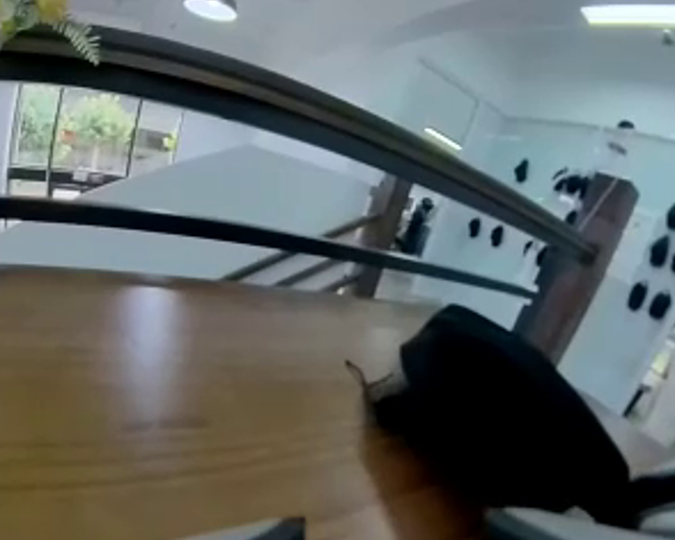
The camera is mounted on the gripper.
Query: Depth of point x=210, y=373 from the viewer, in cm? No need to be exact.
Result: 28 centimeters
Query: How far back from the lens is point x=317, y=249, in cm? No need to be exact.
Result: 66 centimeters
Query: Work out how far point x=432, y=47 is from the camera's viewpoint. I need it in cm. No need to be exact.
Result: 336 centimeters
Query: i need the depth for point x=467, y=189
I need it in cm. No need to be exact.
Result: 75 centimeters
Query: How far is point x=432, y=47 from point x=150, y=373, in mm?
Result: 4081 millimeters
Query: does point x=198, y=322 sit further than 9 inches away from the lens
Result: yes
